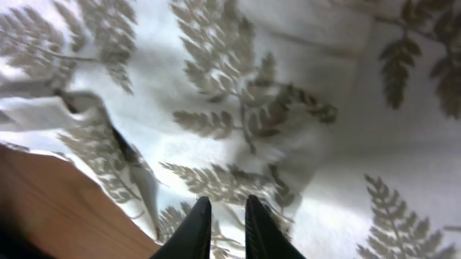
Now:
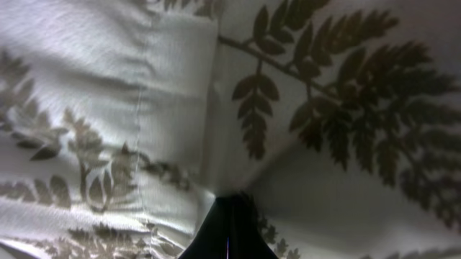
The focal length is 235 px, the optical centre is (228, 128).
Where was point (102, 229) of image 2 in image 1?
[239, 172]
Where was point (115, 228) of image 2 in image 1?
[249, 172]
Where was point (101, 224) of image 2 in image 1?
[240, 167]
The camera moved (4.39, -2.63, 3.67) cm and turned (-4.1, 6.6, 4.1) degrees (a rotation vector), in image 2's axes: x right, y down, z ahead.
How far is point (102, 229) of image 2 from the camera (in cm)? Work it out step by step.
In image 1: (239, 172)
Lens distortion: small
With the camera's turn undone = (239, 172) rotated by (4.1, -6.6, -4.1) degrees = (214, 155)
Disparity in x = 214 - 102 = 112 px
Pixels from centre = 214 - 228 = -14 px
Depth = (focal length * move right - pixels from centre * move ahead) / disparity = (235 * 4.39 - (-14) * 3.67) / 112 = (1031.65 - (-51.38)) / 112 = 1083.03 / 112 = 9.7 cm
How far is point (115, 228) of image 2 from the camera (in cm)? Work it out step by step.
In image 1: (249, 172)
Lens distortion: small
With the camera's turn undone = (249, 172) rotated by (4.1, -6.6, -4.1) degrees = (224, 154)
Disparity in x = 224 - 115 = 109 px
Pixels from centre = 224 - 228 = -4 px
Depth = (focal length * move right - pixels from centre * move ahead) / disparity = (235 * 4.39 - (-4) * 3.67) / 109 = (1031.65 - (-14.68)) / 109 = 1046.33 / 109 = 9.6 cm
